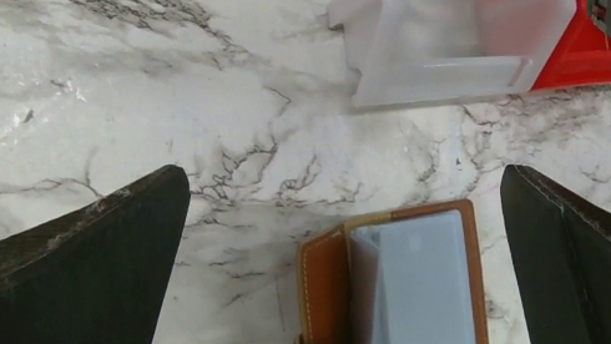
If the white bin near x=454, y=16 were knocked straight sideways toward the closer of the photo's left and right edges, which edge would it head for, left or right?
right
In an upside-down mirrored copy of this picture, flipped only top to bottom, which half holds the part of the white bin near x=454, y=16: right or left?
right
